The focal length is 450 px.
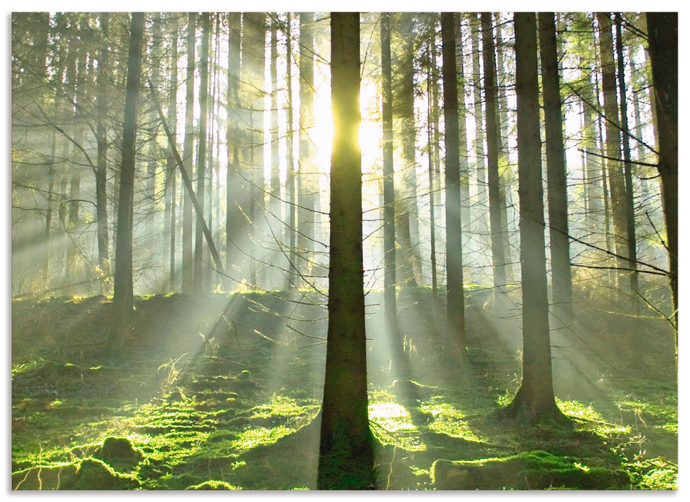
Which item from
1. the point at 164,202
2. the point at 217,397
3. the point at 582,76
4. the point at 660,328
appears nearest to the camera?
the point at 217,397

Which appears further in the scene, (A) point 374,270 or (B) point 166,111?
(B) point 166,111

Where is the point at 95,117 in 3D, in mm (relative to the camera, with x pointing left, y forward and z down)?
(6538, 11805, -3516)

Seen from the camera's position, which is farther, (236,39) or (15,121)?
(236,39)

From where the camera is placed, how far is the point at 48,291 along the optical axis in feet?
52.1

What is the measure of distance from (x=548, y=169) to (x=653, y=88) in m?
4.71

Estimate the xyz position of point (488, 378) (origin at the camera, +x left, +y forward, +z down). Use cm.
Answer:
(-317, 995, 281)

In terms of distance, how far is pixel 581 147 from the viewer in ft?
52.9

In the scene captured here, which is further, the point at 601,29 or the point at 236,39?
the point at 236,39

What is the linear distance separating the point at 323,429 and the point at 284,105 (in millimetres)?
14830

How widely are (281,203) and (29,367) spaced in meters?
22.6

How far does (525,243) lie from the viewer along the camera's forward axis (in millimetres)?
6695

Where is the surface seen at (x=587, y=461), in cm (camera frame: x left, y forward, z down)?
(-281, 521, 243)

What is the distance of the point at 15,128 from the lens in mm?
9656

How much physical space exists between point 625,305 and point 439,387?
8670 mm

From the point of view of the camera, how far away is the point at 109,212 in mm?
23859

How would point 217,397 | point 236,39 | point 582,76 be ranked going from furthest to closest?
point 236,39 > point 582,76 > point 217,397

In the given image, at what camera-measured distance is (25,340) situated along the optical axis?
11.3 metres

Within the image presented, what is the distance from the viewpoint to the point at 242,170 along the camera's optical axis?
17.4 metres

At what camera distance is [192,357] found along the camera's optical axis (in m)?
11.0

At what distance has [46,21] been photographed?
9195mm

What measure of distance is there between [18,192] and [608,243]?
18.9 metres

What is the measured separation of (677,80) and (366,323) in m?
11.9
